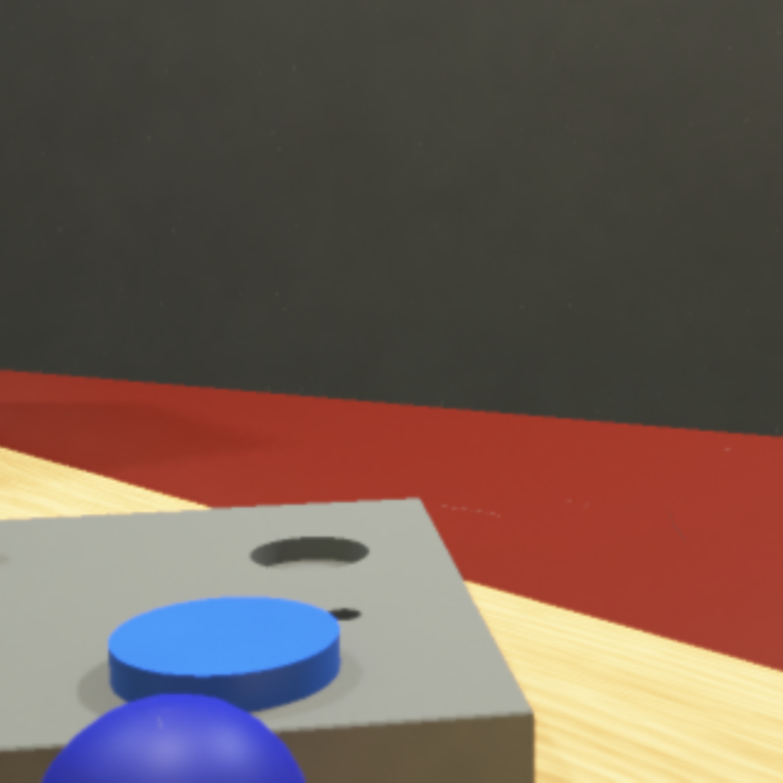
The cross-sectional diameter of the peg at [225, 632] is 46 millimeters.
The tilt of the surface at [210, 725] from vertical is 68 degrees.
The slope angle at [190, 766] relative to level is 36 degrees.
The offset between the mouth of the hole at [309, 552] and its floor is 7 millimeters.
